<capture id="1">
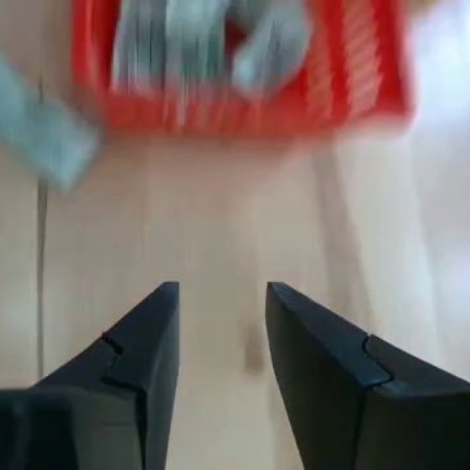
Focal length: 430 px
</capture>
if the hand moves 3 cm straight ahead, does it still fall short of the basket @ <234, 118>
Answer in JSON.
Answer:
{"result": true}
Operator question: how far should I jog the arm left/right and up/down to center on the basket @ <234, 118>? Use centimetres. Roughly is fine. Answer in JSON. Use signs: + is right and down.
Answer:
{"right_cm": 0, "down_cm": -4}
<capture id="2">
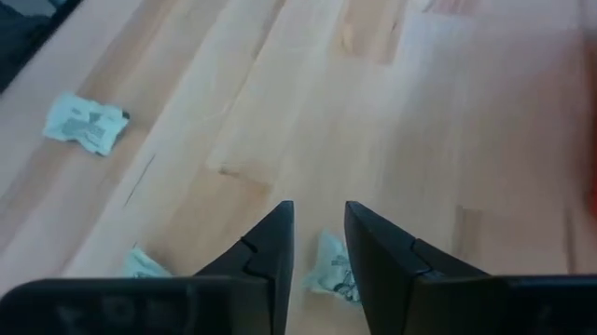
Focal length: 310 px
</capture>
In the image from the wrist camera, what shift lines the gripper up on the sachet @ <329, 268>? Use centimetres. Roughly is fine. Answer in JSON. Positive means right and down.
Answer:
{"right_cm": 0, "down_cm": 3}
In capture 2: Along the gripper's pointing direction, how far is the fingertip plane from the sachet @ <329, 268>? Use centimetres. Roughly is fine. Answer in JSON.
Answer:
{"result_cm": 1}
